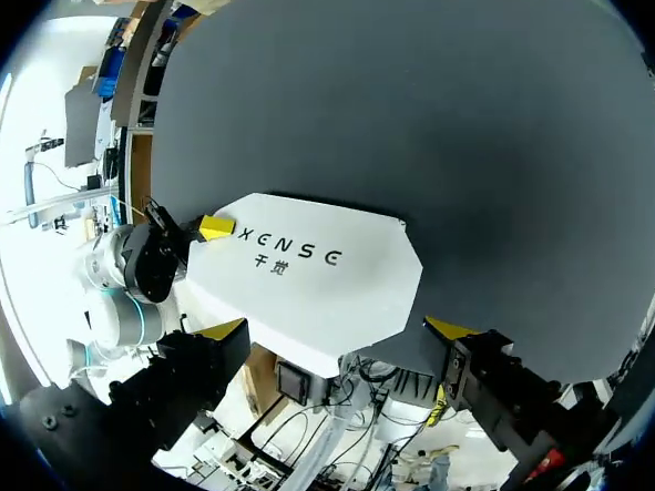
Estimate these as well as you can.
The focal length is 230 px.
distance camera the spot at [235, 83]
Estimated at 317 millimetres.
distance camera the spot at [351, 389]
Estimated at 1050 millimetres.
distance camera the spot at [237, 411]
Estimated at 2039 millimetres.
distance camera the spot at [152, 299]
Estimated at 215 millimetres.
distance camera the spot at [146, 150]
Estimated at 980 millimetres.
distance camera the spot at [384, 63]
Estimated at 212 millimetres.
